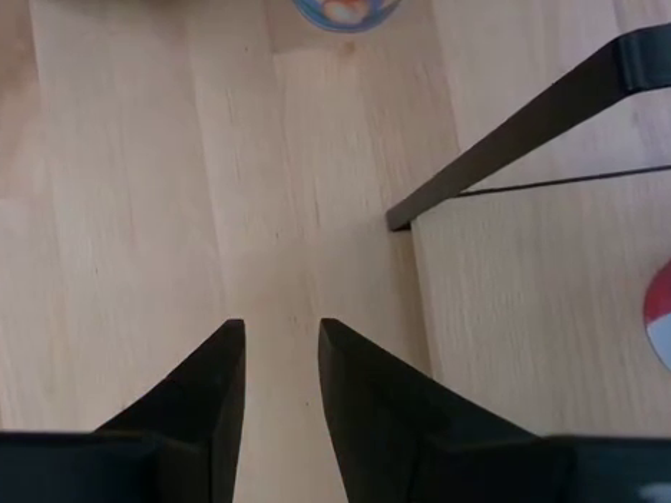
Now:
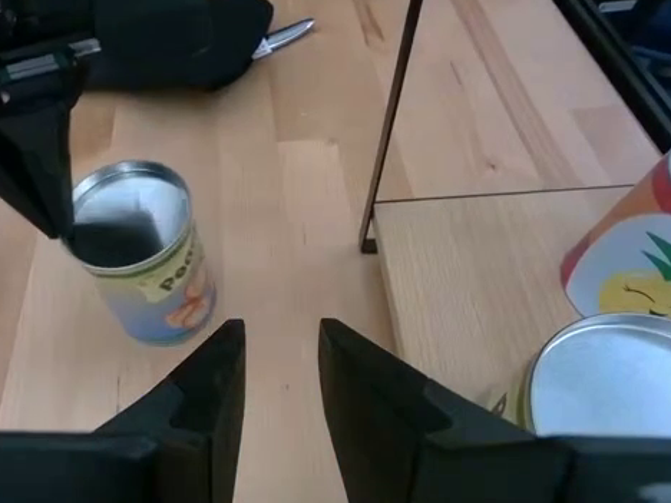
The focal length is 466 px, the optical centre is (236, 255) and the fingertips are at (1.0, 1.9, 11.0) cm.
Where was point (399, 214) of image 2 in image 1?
[448, 219]
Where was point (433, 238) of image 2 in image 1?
[490, 253]
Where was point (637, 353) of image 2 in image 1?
out of view
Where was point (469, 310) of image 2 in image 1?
[525, 359]
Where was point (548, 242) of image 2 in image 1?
[637, 253]
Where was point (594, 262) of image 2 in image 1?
out of view
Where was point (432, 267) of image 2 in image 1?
[486, 300]
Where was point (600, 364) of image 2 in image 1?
out of view
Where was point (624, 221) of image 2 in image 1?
out of view
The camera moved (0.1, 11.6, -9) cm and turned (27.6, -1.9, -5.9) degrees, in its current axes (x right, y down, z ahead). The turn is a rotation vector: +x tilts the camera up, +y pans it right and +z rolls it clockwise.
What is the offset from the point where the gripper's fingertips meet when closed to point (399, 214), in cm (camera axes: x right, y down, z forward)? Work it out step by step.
Match in image 1: (448, 219)
Lens distortion: small
Corrected for the turn = (448, 219) rotated by (-27.6, 1.9, 5.9) degrees = (479, 483)
Parallax in y = 483 - 214 = 269 px
Pixels from centre = 483 - 255 = 228 px
Depth = (focal length × move down - pixels from centre × move ahead) / parallax = (466 × 11.6 - 228 × (-9)) / 269 = (5405.6 - (-2052)) / 269 = 7457.6 / 269 = 27.7 cm
Right of the camera = (x - centre x) × depth / focal length = (399 - 236) × 27.7 / 466 = 9.7 cm
Down from the camera = (y - centre y) × depth / focal length = (214 - 255) × 27.7 / 466 = -2.4 cm
Offset = (right, down, depth) - fingertips = (9.7, -2.4, 27.7) - (1.0, 1.9, 11.0) = (8.7, -4.3, 16.7) cm
Would closing now pinch that exact spot? no
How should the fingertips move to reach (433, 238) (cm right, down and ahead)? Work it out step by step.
Match in image 1: (490, 253)
Lens distortion: small
Corrected for the turn = (490, 253) rotated by (-27.6, 1.9, 5.9) degrees = (535, 532)
Parallax in y = 532 - 238 = 294 px
Pixels from centre = 532 - 255 = 277 px
Depth = (focal length × move down - pixels from centre × move ahead) / parallax = (466 × 11.6 - 277 × (-9)) / 294 = (5405.6 - (-2493)) / 294 = 7898.6 / 294 = 26.9 cm
Right of the camera = (x - centre x) × depth / focal length = (433 - 236) × 26.9 / 466 = 11.4 cm
Down from the camera = (y - centre y) × depth / focal length = (238 - 255) × 26.9 / 466 = -1.0 cm
Offset = (right, down, depth) - fingertips = (11.4, -1.0, 26.9) - (1.0, 1.9, 11.0) = (10.4, -2.9, 15.9) cm
Would closing now pinch that exact spot? no
